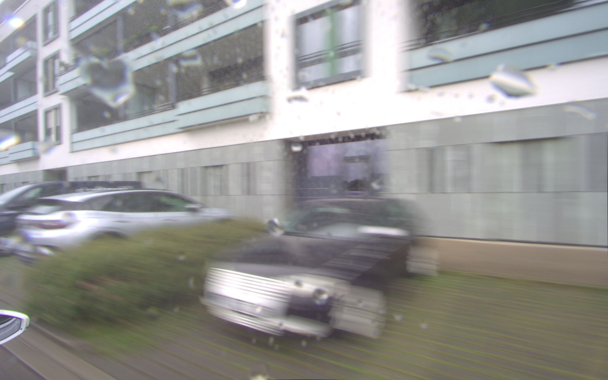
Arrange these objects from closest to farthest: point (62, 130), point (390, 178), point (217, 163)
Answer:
point (390, 178) → point (217, 163) → point (62, 130)

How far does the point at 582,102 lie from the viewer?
7.05 metres

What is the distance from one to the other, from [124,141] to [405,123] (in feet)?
50.7

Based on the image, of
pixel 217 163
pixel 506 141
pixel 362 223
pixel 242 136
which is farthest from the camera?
pixel 217 163

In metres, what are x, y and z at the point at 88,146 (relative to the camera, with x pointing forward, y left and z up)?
(19.78, 13.71, 3.02)

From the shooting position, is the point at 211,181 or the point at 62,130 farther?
the point at 62,130

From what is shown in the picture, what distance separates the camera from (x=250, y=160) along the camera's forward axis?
12.4 meters

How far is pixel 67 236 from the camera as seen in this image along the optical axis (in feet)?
17.2

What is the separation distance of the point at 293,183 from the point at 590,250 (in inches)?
345

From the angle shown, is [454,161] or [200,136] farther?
[200,136]

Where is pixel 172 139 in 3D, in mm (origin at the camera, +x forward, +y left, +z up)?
(14977, 6360, 2630)

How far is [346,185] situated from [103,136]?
15.8 m

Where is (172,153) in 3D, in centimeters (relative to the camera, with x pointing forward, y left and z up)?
(1503, 638, 197)

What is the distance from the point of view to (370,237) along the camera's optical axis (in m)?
3.77

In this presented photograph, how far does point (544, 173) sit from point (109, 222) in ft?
31.8

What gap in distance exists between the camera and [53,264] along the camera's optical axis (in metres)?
3.84

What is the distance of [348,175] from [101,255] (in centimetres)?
874

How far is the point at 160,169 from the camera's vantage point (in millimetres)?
15485

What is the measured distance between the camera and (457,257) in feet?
21.4

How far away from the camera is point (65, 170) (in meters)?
24.3

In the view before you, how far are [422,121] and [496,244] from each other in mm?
3692

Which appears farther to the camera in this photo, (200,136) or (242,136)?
(200,136)

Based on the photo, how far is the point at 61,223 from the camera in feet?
16.9
